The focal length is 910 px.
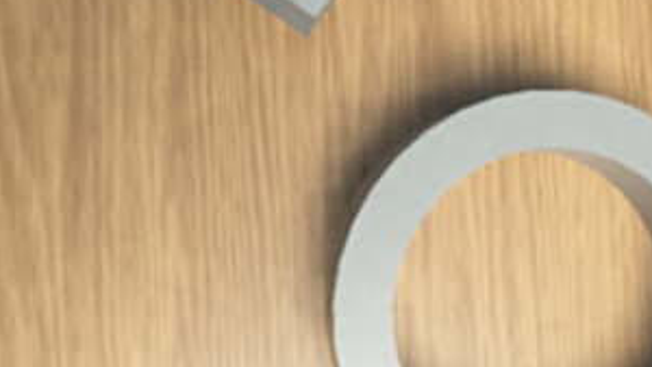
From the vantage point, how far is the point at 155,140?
0.719ft

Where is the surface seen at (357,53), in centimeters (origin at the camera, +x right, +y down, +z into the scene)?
(0.8, -3.2, 22.3)

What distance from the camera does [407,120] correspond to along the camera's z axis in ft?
0.737

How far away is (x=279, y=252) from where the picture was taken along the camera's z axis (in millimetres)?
222

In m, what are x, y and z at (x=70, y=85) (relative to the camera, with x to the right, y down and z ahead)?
(-0.059, -0.023, 0.218)

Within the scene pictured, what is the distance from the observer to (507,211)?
0.744 ft

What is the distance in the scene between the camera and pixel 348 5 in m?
0.223

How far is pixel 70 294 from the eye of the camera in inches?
8.56

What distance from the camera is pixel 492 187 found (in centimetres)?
22.6

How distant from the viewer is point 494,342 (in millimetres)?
226

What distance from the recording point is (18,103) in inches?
8.53
